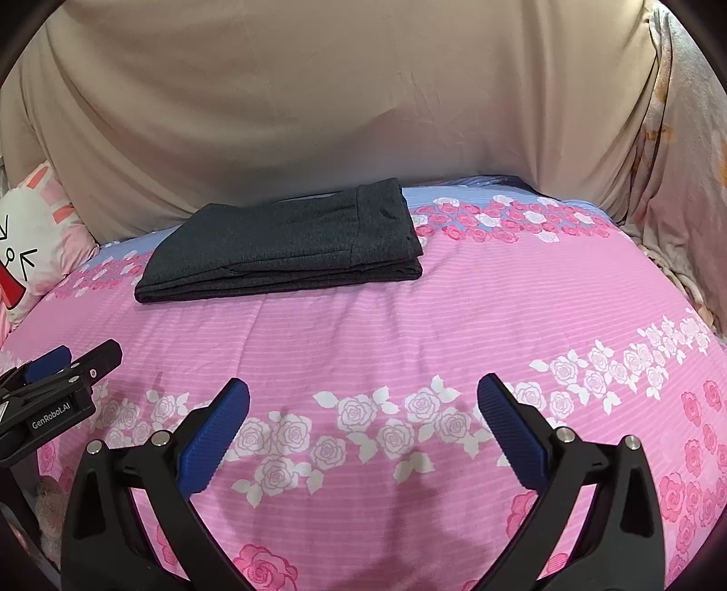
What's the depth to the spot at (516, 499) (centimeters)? 9.8 cm
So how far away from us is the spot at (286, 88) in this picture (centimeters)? 27.8 cm
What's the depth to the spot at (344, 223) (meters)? 0.270 m
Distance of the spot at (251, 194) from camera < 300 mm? no
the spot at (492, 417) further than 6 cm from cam yes
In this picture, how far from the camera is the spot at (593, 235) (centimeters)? 29.9 cm
